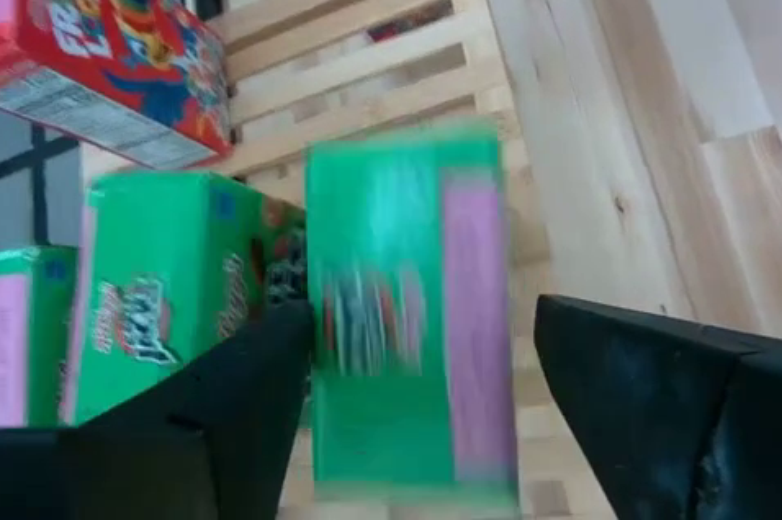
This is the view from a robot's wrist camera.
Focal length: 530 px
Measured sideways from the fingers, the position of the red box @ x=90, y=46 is 119 mm to the left.
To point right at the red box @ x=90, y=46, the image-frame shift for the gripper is up.
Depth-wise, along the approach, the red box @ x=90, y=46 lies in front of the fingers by 119 mm.
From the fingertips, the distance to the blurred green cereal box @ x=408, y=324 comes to 3 mm.
